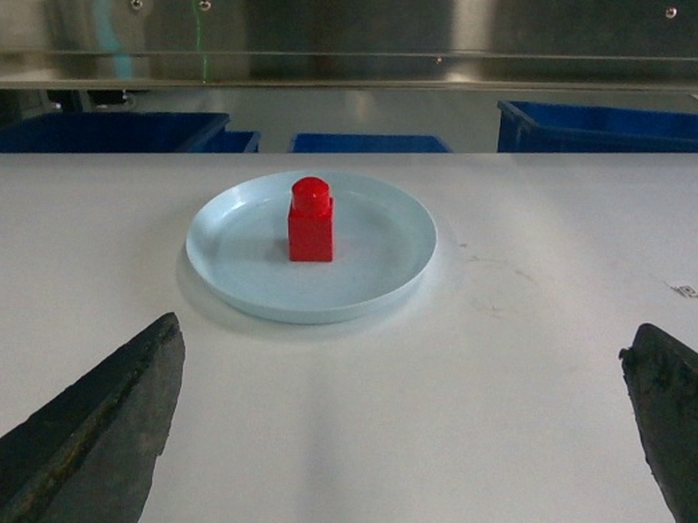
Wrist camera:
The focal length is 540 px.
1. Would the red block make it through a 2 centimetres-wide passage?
No.
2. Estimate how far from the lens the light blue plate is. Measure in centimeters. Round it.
39 centimetres.
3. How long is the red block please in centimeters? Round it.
6 centimetres.
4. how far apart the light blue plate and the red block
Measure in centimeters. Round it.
6 centimetres.
